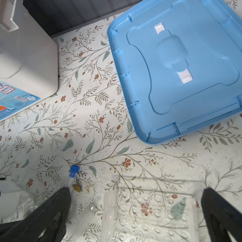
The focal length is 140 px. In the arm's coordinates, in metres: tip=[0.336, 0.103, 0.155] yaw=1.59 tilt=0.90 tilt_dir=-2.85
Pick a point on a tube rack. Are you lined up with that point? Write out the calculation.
Tube rack: at (149, 213)
Where the gripper would land if lowered vertically: (163, 184)
Offset right in the picture ≈ -0.026 m
Offset up in the picture ≈ -0.040 m
Picture right, in the arm's axes = (cos(yaw), sin(yaw)) = (cos(1.59), sin(1.59)) = (-0.019, 1.000)
Picture up, in the arm's axes = (-sin(yaw), cos(yaw)) = (-1.000, -0.019)
Move = offset right × picture right + offset up × picture up = -0.026 × (-0.019, 1.000) + (-0.040) × (-1.000, -0.019) = (0.040, -0.025) m
New position = tip + move = (0.336, 0.103) + (0.040, -0.025) = (0.376, 0.078) m
Length of the move = √(0.040² + (-0.025)²) = 0.047 m
Lined up (within 0.02 m)? 0.047 ≥ 0.02, so no
